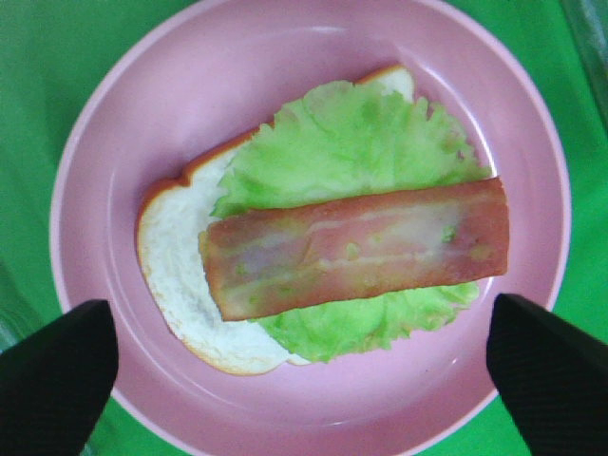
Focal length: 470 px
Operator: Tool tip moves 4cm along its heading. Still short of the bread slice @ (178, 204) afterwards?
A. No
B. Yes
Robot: B.
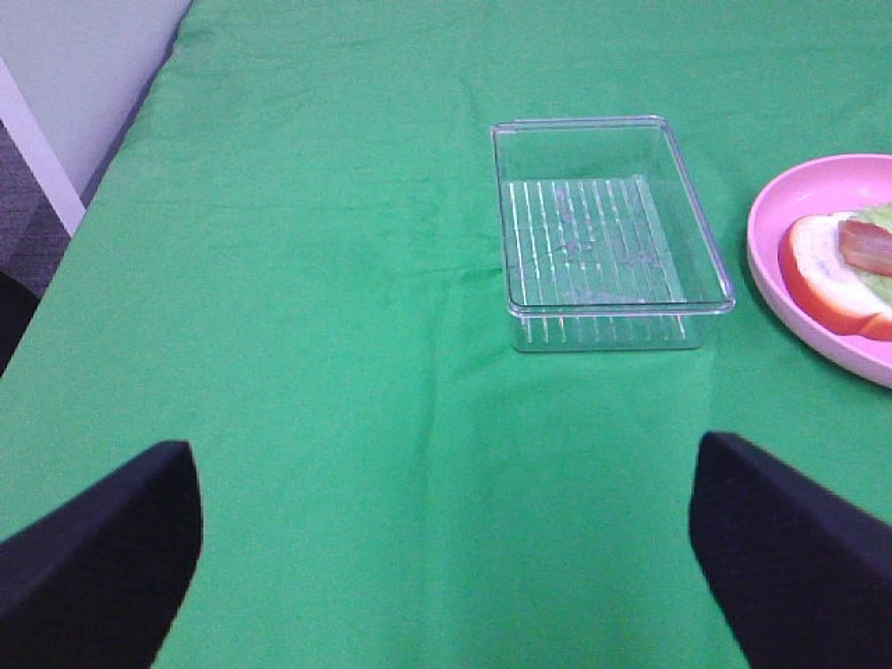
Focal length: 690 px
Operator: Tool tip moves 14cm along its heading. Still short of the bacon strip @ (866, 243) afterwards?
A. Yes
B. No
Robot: A.
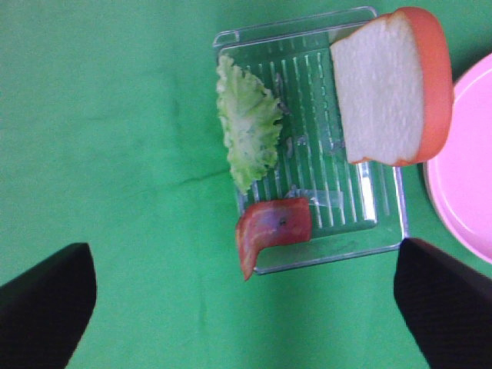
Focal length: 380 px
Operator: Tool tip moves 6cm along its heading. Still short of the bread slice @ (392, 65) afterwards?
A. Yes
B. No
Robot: A.
